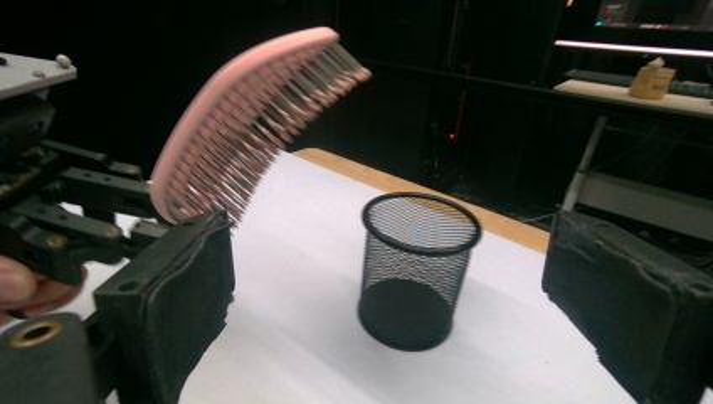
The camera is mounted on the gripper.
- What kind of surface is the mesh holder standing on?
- It is standing on a table with a smooth white covering.
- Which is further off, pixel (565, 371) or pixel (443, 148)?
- That would be pixel (443, 148).
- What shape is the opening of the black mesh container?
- The opening of the black mesh container is round.
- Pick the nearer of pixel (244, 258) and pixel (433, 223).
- Pixel (433, 223) is the nearer one.
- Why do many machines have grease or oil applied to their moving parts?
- Grease or oil reduces friction and wear between the parts as they move.
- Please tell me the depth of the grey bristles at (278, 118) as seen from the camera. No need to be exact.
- Its depth is about 0.16 metres.
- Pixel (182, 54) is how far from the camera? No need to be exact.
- About 1.13 metres.
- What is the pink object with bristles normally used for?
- It is normally used for brushing and detangling hair.
